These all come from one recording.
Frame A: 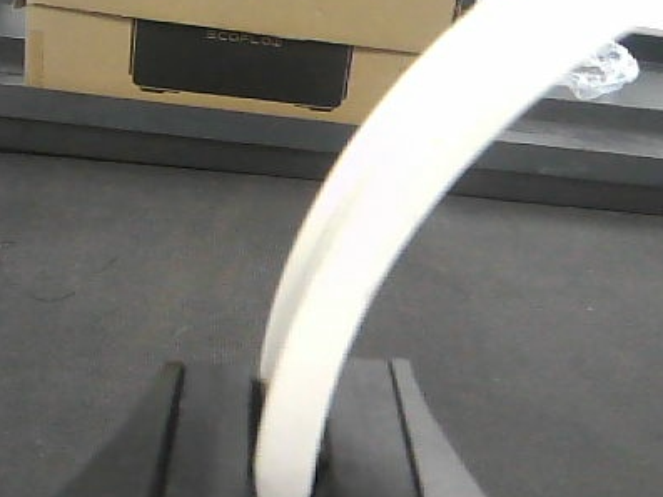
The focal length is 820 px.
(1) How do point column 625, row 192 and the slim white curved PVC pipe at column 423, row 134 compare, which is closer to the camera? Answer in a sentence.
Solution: The slim white curved PVC pipe at column 423, row 134 is closer.
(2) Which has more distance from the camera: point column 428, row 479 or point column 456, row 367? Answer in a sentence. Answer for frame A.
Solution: I'd go with point column 456, row 367.
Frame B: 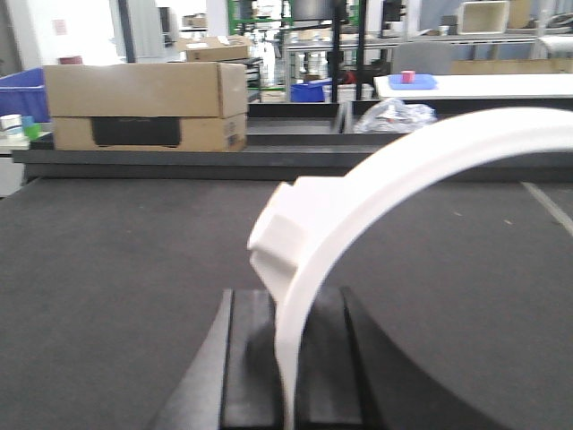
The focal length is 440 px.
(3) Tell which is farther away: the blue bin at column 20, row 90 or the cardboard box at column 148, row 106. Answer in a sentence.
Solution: That would be the blue bin.
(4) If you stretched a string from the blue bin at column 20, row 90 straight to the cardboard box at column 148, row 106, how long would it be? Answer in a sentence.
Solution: It comes to 37.0 inches.
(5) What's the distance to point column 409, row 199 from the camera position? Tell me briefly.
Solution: Maybe 38.2 inches.
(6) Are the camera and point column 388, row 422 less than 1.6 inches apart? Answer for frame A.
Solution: no
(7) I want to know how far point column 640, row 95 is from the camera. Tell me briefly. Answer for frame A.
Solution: Roughly 64.8 inches from the viewpoint.
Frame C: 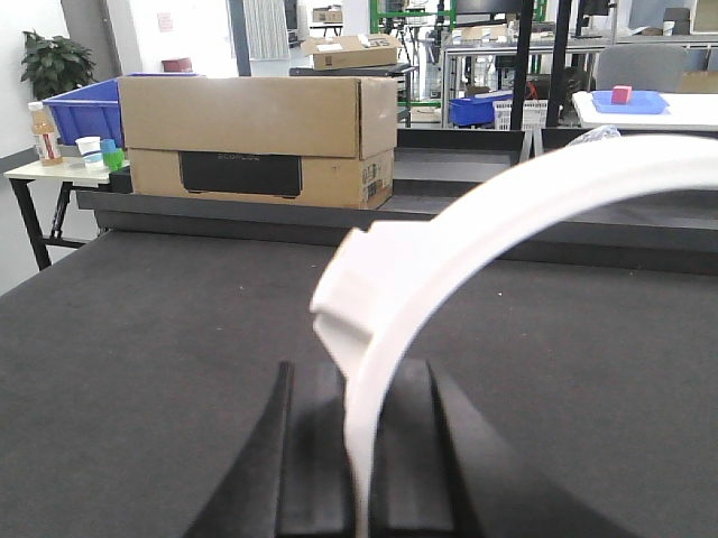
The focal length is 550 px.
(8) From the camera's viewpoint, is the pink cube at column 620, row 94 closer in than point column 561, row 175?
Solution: no
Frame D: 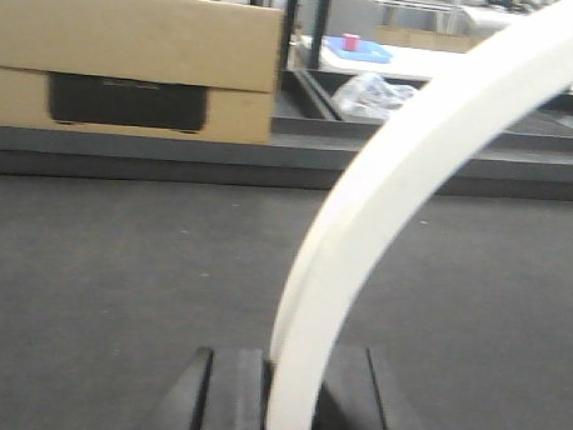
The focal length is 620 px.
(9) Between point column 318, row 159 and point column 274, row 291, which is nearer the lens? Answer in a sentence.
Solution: It looks like point column 274, row 291 is nearer.
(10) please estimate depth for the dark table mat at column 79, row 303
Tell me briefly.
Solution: 27.3 inches, roughly.
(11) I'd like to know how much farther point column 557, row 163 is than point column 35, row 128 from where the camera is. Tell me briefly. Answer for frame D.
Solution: by 8.4 inches
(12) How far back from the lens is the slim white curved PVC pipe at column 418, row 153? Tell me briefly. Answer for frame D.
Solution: Depth: 3.5 inches.
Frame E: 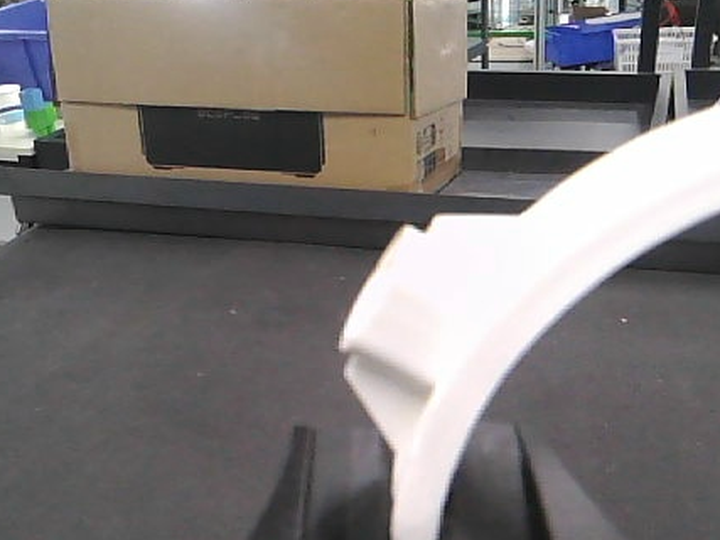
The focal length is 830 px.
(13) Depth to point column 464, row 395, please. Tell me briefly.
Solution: Roughly 3.4 inches from the viewpoint.
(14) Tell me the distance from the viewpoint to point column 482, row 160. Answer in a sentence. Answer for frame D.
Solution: It's about 42.9 inches away.
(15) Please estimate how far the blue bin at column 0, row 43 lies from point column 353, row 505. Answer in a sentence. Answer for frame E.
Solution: I'd say 72.7 inches.
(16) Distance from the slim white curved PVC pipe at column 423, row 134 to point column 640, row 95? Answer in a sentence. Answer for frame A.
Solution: I get 66.6 inches.
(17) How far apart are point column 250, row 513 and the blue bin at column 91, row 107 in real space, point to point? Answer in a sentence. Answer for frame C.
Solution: It's about 72.8 inches.
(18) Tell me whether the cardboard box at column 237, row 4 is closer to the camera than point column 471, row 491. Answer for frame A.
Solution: no
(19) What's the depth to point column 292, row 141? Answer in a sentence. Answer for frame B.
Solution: That's 52.2 inches.
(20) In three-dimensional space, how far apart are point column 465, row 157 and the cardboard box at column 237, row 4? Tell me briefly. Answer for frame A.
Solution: Estimated: 31.9 inches.
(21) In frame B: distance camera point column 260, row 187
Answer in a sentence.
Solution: It's roughly 42.4 inches from the lens.
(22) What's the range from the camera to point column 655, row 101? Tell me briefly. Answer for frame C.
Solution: Approximately 76.0 inches.
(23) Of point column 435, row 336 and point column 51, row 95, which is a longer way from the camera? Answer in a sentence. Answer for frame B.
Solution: My answer is point column 51, row 95.
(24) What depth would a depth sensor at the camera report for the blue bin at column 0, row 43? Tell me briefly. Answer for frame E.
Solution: Looks like 68.0 inches.
